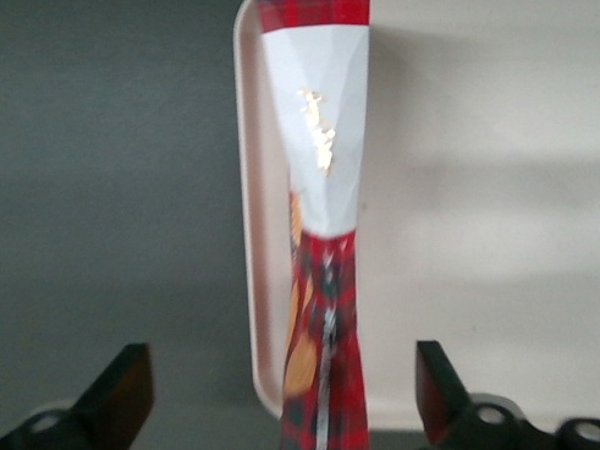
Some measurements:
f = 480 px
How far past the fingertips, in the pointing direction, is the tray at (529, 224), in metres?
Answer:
0.109 metres.
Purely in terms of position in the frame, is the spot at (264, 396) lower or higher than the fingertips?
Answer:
Lower.
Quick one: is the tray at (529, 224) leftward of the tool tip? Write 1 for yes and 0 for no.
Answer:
0
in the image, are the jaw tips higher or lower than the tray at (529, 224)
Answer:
Lower.
